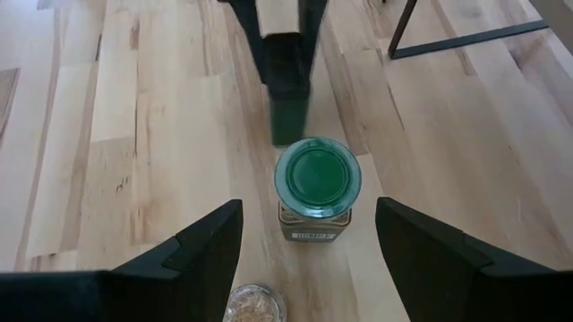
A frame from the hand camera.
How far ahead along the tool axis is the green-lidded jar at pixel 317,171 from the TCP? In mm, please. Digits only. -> 45
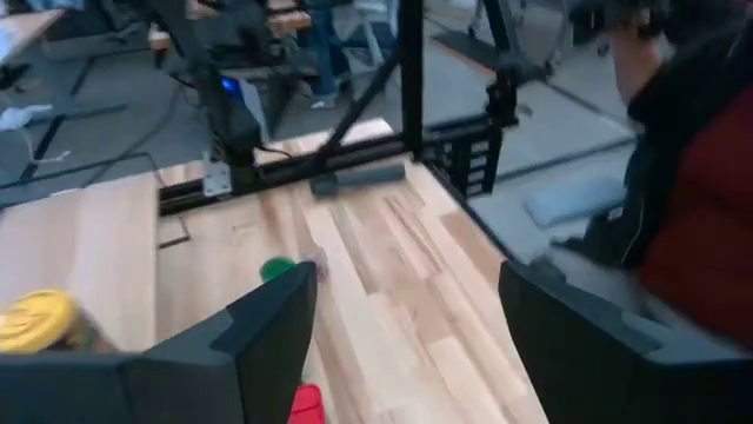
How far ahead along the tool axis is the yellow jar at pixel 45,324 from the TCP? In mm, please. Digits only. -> 118
